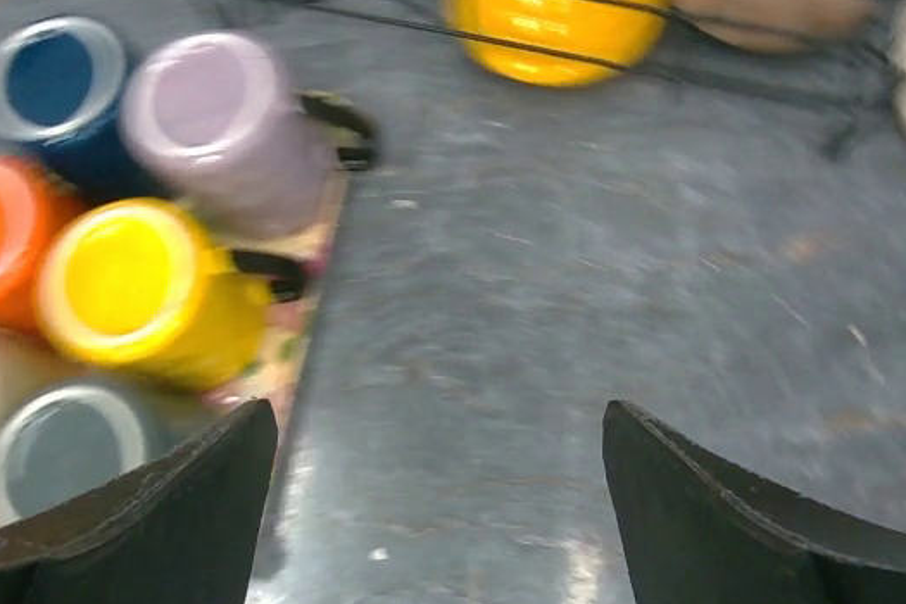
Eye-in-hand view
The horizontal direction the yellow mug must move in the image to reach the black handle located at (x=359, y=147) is right.
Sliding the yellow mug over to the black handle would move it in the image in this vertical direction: up.
